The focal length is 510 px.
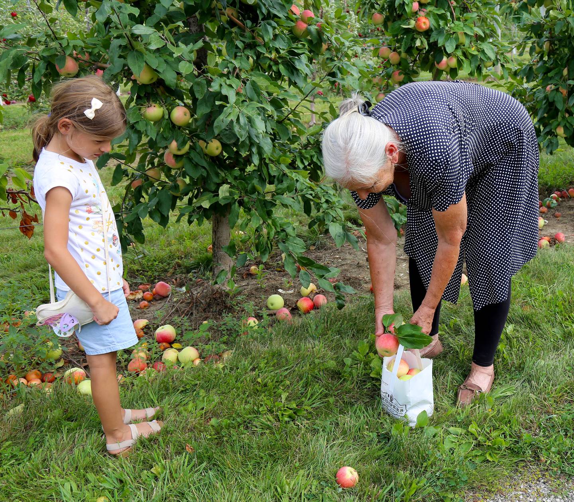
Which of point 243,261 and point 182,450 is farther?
point 243,261

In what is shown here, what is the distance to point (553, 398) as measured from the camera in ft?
6.84

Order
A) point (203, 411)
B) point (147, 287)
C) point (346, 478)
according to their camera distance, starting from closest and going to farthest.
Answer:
point (346, 478) → point (203, 411) → point (147, 287)

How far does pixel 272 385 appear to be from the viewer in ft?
7.12

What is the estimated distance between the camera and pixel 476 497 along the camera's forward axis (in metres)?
1.70

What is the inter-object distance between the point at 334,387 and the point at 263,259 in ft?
2.16

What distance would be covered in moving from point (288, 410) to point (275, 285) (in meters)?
1.39

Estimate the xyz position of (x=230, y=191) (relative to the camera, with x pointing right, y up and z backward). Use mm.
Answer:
(-269, 284, -2396)

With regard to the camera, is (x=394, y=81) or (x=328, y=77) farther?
(x=394, y=81)

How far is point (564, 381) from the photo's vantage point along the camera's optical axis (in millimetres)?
2143

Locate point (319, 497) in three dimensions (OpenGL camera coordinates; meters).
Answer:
(0.11, -0.81, -1.66)

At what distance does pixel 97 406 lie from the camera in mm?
1818

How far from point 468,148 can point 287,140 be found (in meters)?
1.09

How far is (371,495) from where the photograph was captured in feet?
5.50

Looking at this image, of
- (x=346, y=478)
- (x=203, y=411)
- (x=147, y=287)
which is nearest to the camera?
(x=346, y=478)

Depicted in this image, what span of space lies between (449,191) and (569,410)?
1088 mm

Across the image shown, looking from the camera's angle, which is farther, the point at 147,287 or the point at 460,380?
the point at 147,287

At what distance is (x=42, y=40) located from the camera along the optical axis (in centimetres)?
221

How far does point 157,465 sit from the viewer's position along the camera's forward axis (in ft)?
5.84

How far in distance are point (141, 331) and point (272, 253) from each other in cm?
131

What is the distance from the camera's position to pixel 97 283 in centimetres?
175

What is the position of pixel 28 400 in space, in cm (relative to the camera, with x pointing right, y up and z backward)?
(-110, -64, -216)

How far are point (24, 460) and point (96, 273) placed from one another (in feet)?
2.44
